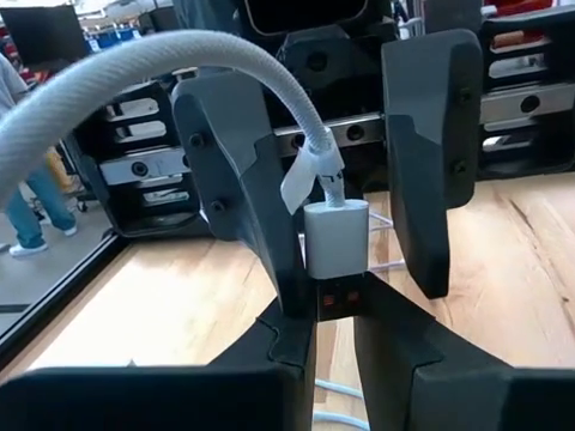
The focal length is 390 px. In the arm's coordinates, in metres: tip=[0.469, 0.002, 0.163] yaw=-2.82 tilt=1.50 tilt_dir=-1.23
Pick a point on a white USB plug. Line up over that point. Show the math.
White USB plug: pixel (338, 240)
Going straight down, the gripper lands: below the image
Gap right in the image ≈ 0.004 m
Gap up in the image ≈ -0.015 m (measured parallel to the ground, though from here the point appears above the landing spot)
Image right, in the arm's axes = (cos(yaw), sin(yaw)) = (cos(-2.82), sin(-2.82)) = (-0.949, -0.316)
Image up, in the arm's axes = (-sin(yaw), cos(yaw)) = (0.316, -0.949)
Move = gap right × image right + gap up × image up = 0.004 × (-0.949, -0.316) + (-0.015) × (0.316, -0.949) = (-0.009, 0.013) m
New position = tip + move = (0.469, 0.002) + (-0.009, 0.013) = (0.460, 0.015) m
Length of the move = √((-0.009)² + 0.013²) = 0.016 m
Already lined up (within 0.02 m)? 0.016 < 0.02, so yes
